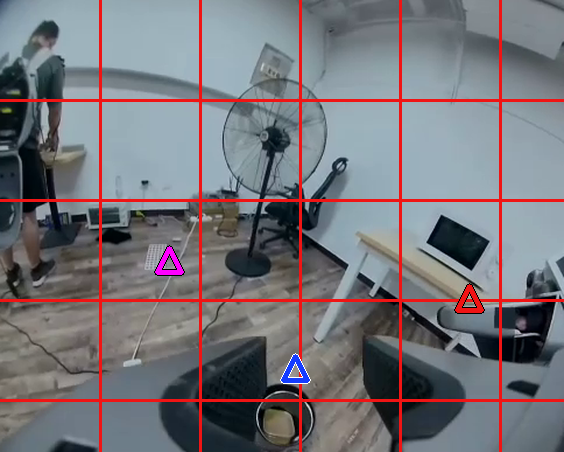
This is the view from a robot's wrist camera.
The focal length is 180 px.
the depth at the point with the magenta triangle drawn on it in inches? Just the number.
55.1
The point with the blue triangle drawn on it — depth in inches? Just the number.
31.2
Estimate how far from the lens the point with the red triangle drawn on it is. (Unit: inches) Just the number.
15.4
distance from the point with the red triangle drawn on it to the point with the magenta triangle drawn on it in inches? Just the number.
75.0
